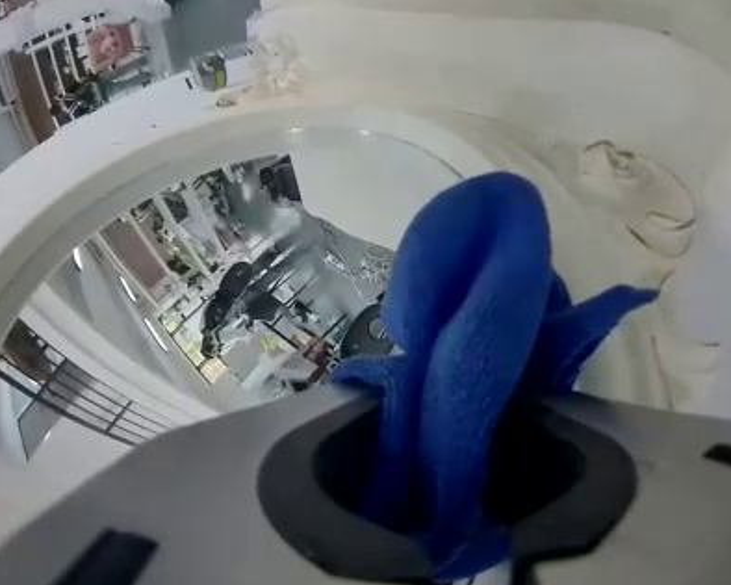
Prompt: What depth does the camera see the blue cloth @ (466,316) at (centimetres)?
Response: about 8.2 centimetres

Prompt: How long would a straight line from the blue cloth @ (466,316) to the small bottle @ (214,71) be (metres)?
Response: about 0.467 metres

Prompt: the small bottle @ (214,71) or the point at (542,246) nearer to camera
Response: the point at (542,246)

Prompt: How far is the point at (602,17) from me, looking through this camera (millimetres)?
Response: about 122 millimetres

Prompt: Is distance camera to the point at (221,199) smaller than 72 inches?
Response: no

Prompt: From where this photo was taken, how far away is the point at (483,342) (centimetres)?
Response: about 7.6 centimetres

